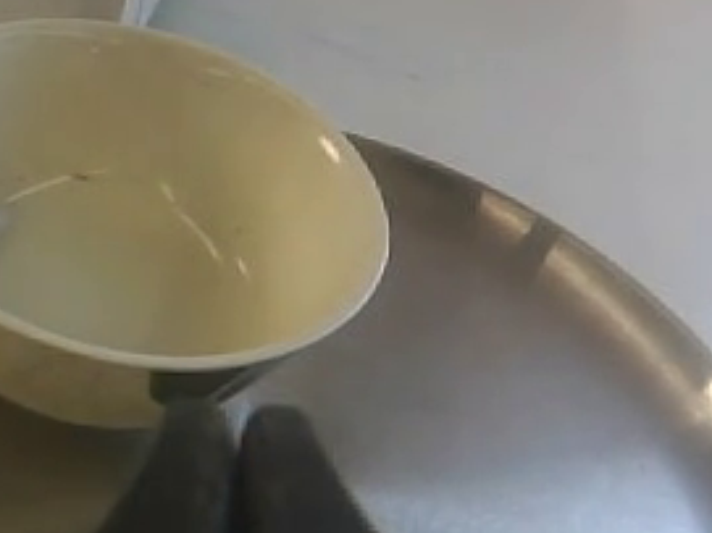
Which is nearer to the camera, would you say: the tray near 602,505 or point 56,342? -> Point 56,342
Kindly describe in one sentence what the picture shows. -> A robot's dark gripper is positioned at the edge of a pale yellow bowl, which is on a round metal tray on a light-coloured surface.
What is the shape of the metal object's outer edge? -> Curved, like a circular arc
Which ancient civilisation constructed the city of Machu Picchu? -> The Inca civilisation
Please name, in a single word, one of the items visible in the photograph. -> Bowl
